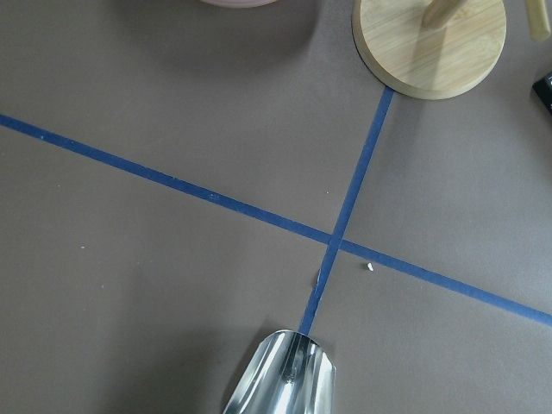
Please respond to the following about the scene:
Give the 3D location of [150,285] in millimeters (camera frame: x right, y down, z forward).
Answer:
(-114, 71, 359)

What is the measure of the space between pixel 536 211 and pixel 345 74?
8.87 inches

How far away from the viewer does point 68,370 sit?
13.76 inches

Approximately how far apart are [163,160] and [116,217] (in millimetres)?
67

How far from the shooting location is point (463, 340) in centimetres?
36.9

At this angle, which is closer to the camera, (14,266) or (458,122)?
(14,266)

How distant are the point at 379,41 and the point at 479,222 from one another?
196 mm

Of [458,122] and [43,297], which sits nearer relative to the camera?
[43,297]

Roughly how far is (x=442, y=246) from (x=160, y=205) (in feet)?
0.87

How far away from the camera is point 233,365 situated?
1.170ft

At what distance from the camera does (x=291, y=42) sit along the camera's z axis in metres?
0.38

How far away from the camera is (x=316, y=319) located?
0.36 meters

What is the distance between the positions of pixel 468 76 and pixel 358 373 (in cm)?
29.6

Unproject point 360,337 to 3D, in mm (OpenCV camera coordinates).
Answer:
(76, 121, 364)

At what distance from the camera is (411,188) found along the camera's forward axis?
378mm

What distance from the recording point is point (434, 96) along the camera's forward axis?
1.252ft

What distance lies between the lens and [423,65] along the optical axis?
1.235 ft

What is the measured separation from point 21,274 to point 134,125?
0.17 meters

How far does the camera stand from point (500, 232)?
378 millimetres

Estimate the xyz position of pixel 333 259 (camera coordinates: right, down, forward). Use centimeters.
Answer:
(5.2, 4.9, 36.9)
